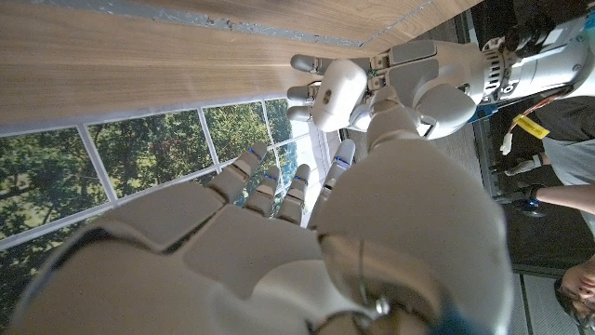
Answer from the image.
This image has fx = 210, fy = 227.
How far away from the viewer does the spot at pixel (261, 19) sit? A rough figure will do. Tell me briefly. I'd estimate 10 inches.
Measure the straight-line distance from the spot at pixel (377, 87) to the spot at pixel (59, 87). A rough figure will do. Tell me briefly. 15 inches or so.
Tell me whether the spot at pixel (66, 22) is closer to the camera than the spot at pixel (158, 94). yes
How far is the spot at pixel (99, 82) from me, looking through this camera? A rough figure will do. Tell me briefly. Approximately 11 inches.
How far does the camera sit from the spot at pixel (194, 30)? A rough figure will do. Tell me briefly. Roughly 9 inches.
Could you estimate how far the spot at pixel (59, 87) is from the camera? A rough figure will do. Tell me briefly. The spot at pixel (59, 87) sits about 10 inches away.
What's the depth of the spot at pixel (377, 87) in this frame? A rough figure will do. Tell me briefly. Depth: 9 inches.
